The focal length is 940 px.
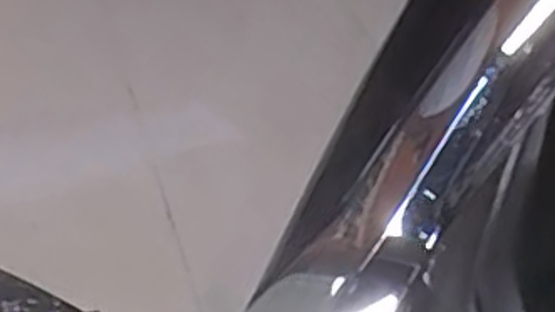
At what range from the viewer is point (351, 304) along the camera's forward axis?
1.476 feet

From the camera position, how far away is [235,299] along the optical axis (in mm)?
1555

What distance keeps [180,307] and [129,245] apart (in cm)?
16.7

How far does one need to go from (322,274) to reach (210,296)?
0.747 m

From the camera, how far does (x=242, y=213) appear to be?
169.8 centimetres

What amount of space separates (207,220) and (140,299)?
21.9 centimetres

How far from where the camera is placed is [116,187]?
1.775 meters

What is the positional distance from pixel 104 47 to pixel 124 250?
0.670 m

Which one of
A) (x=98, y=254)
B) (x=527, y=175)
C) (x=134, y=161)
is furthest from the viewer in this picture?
(x=134, y=161)

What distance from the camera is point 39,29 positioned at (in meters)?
2.222

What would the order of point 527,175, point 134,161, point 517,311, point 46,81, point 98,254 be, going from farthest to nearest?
1. point 46,81
2. point 134,161
3. point 98,254
4. point 527,175
5. point 517,311

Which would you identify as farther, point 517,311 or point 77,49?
point 77,49

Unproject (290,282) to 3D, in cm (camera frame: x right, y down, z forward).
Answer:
(1.2, 11.6, 86.7)

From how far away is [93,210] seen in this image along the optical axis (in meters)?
1.709

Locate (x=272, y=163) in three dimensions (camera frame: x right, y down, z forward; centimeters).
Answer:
(-1.0, 1.4, 179.9)

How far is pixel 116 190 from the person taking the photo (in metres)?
1.766

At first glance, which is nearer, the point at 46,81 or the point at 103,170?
the point at 103,170

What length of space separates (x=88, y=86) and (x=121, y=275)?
1.960ft

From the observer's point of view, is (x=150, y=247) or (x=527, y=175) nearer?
(x=527, y=175)

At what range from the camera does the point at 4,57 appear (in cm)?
215.3

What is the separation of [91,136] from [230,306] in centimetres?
58.5

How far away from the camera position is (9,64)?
2139mm

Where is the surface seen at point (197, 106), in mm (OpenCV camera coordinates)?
(-171, -105, 1997)
